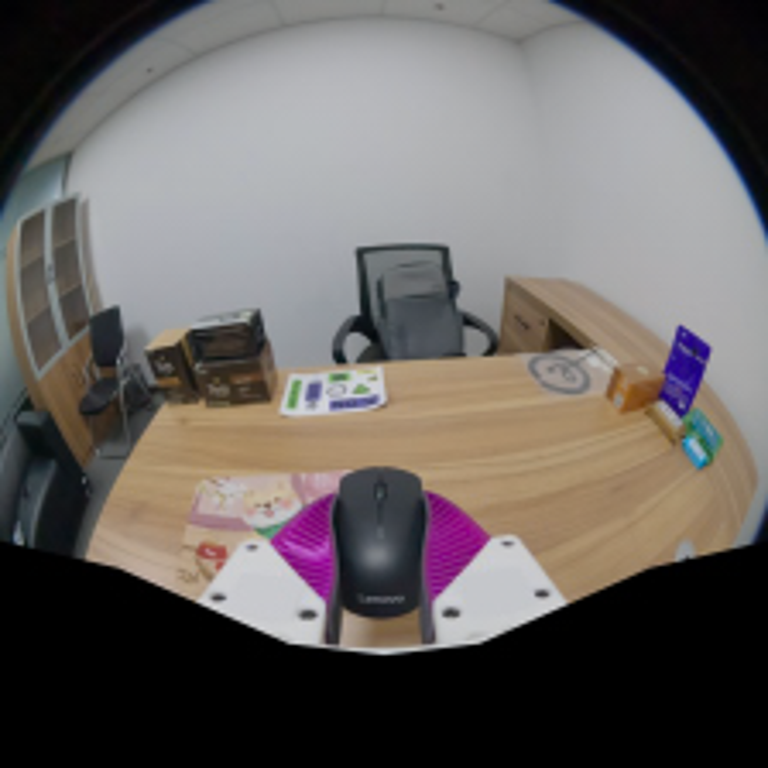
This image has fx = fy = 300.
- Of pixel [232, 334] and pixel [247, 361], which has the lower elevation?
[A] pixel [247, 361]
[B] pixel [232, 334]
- [A] pixel [247, 361]
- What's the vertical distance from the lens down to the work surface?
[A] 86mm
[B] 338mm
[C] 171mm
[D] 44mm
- [B] 338mm
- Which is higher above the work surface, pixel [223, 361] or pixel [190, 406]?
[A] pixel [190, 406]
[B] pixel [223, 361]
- [B] pixel [223, 361]
